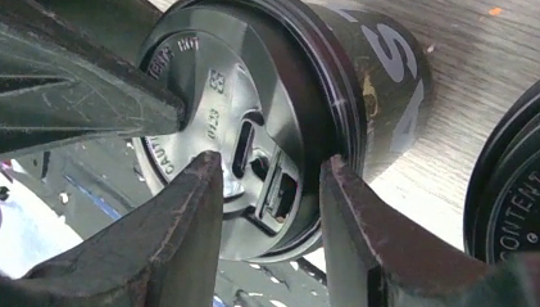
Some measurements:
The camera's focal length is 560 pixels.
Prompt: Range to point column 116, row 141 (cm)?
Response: Somewhere near 38.1 cm.

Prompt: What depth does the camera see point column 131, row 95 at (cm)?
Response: That's 16.7 cm.

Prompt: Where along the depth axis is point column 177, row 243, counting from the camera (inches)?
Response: The camera is 3.5 in from point column 177, row 243.

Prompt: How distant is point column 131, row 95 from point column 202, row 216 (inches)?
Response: Straight line: 2.8 in.

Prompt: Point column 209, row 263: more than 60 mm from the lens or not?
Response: Yes.

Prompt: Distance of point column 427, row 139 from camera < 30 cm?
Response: Yes.

